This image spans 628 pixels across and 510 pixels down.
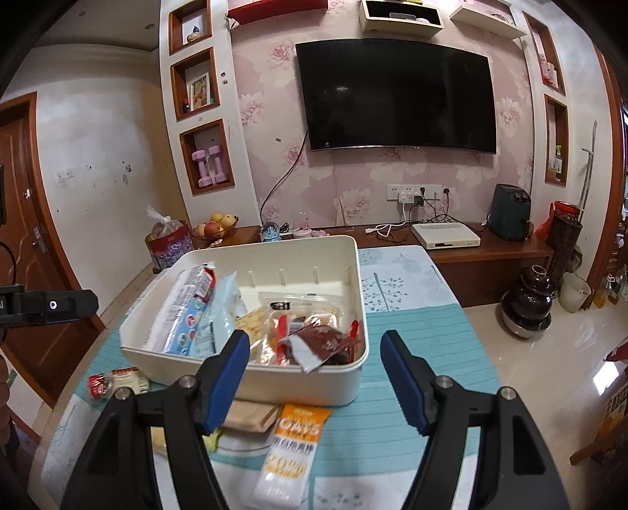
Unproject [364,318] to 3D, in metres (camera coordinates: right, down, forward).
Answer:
(0.046, 0.044, 0.216)

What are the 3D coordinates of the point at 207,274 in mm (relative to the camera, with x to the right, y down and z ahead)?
(-151, 5, 317)

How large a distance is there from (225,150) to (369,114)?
2.514 ft

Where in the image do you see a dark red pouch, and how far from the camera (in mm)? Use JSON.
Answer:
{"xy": [326, 343], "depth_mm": 198}

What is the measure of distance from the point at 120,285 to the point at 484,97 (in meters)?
3.037

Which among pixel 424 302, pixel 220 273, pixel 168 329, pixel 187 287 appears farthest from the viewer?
pixel 220 273

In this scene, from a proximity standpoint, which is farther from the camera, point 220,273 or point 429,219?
point 429,219

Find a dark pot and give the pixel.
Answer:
(528,306)

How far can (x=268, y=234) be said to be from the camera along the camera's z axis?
118.7 cm

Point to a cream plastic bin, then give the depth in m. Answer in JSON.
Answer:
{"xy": [338, 387], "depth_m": 0.191}

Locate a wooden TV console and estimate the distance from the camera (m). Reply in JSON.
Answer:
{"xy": [491, 245], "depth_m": 1.020}

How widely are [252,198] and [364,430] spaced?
4.089 ft

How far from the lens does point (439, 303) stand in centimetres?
33.5

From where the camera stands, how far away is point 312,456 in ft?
0.548

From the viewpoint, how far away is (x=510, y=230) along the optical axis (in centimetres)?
101.1

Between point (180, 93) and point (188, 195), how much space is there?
641 mm

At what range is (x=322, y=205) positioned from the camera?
1334 mm

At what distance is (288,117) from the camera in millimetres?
1081

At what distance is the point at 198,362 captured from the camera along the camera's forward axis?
193 millimetres

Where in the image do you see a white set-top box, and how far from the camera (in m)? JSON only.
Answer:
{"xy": [446, 235], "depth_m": 1.067}

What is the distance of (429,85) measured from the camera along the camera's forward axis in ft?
2.780

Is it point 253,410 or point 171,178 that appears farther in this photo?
point 171,178
